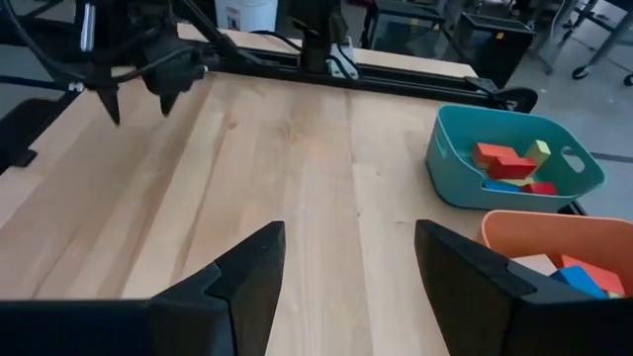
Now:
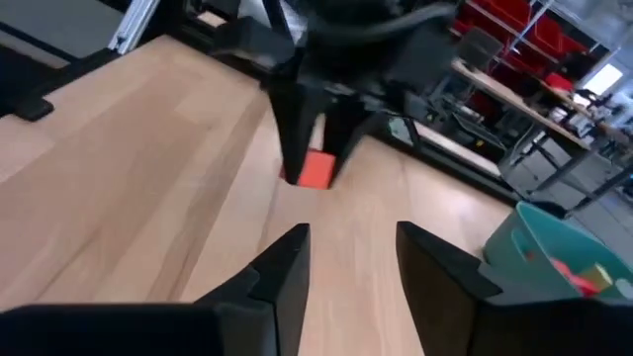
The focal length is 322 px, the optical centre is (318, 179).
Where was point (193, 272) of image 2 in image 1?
[148, 236]
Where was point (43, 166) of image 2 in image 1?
[37, 195]
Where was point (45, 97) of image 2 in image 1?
[29, 147]
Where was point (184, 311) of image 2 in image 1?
on the gripper
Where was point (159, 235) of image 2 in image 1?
[122, 219]
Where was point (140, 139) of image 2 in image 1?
[102, 155]
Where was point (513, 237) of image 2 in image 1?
[438, 142]
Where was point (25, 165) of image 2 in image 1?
[26, 197]
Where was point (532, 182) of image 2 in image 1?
[586, 55]
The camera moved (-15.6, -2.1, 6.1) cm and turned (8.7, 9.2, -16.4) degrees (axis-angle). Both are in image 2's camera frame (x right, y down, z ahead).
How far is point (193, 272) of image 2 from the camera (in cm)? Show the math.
In image 1: (148, 236)
Lens distortion: small
Without the rotation = (148, 236) rotated by (-8.7, -9.2, 16.4) degrees = (51, 230)
Disparity in x = 51 - 193 = -142 px
Pixels from centre = 51 - 318 = -267 px
Depth = (focal length * move right - pixels from centre * move ahead) / disparity = (322 * (-15.6) - (-267) * 6.1) / (-142) = (-5023.2 - (-1628.7)) / (-142) = -3394.5 / (-142) = 23.9 cm
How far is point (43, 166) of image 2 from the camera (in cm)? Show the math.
In image 1: (37, 195)
Lens distortion: small
Without the rotation = (37, 195) rotated by (-8.7, -9.2, 16.4) degrees = (-68, 148)
Disparity in x = -68 - 43 = -111 px
Pixels from centre = -68 - 318 = -386 px
Depth = (focal length * move right - pixels from centre * move ahead) / disparity = (322 * (-15.6) - (-386) * 6.1) / (-111) = (-5023.2 - (-2354.6)) / (-111) = -2668.6 / (-111) = 24.0 cm
